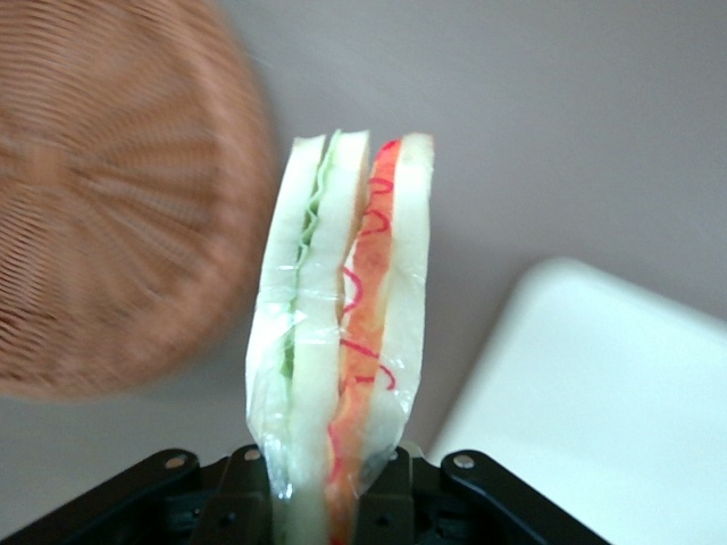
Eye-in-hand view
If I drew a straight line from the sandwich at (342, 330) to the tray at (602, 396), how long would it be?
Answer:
312 millimeters
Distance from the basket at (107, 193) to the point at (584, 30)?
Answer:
326 millimeters
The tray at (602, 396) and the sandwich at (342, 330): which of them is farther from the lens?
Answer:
The tray
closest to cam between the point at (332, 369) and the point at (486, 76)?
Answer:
The point at (332, 369)
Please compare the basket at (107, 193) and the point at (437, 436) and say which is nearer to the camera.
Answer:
The basket at (107, 193)
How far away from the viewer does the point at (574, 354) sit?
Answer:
333 millimeters
